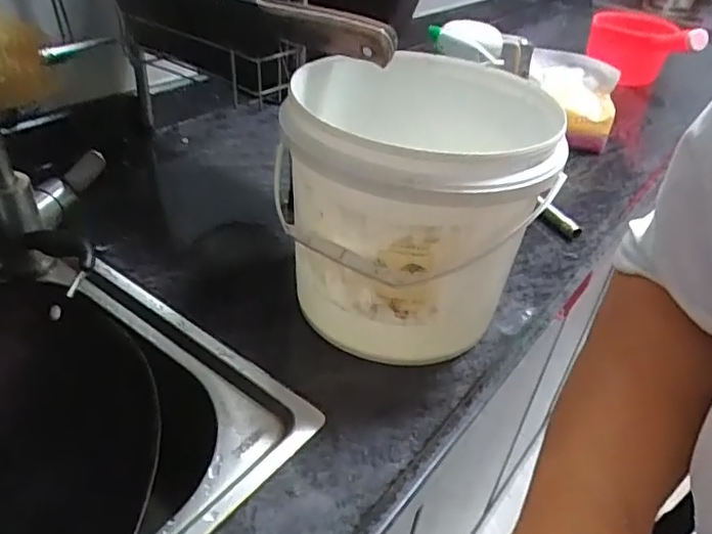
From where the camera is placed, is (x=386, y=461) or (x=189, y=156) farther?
(x=189, y=156)

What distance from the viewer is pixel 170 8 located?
0.573 metres

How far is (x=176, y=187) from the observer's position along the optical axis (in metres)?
0.806

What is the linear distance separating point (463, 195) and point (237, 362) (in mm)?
235

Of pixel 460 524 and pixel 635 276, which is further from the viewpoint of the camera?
pixel 460 524

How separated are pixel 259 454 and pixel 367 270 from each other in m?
0.157

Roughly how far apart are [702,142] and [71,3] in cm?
75.1

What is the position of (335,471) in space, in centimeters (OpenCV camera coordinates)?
(-1.5, 14.4, 41.3)

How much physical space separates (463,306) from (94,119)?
0.559 metres

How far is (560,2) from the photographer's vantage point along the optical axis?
153.7cm

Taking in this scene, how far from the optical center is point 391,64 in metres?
0.494

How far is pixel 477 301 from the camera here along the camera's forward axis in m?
0.470

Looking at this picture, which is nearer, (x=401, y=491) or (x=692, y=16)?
(x=401, y=491)

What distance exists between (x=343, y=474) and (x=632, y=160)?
68.0 cm

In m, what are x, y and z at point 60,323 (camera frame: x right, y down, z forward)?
(-0.237, 0.046, 0.470)

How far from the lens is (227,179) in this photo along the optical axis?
0.760m

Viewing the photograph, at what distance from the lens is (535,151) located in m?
0.396

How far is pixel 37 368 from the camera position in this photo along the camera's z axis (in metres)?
0.464

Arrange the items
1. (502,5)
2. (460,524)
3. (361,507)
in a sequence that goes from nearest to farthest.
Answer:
1. (361,507)
2. (460,524)
3. (502,5)

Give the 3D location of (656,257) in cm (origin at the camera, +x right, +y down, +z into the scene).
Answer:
(14.6, -0.5, 28.5)

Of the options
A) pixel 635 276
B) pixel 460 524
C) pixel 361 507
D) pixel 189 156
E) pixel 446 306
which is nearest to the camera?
pixel 635 276

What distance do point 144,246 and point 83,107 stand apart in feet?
0.872

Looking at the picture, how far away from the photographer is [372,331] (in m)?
0.477
